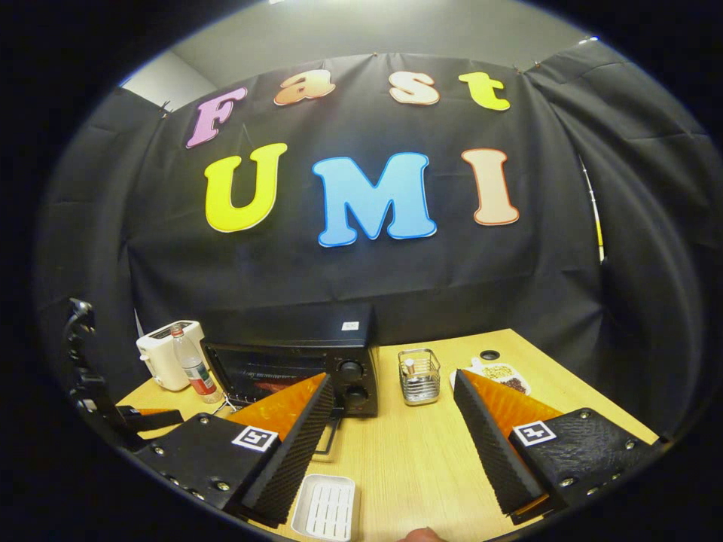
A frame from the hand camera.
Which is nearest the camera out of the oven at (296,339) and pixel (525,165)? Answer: The oven at (296,339) is closer to the camera.
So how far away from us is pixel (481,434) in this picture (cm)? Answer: Depth: 7.4cm.
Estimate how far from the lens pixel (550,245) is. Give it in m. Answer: About 0.624m from the camera.
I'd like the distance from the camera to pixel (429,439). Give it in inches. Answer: The camera is 11.6in from pixel (429,439).
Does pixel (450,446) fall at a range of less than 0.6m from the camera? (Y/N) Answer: Y
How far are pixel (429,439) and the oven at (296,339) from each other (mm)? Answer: The distance is about 299mm.
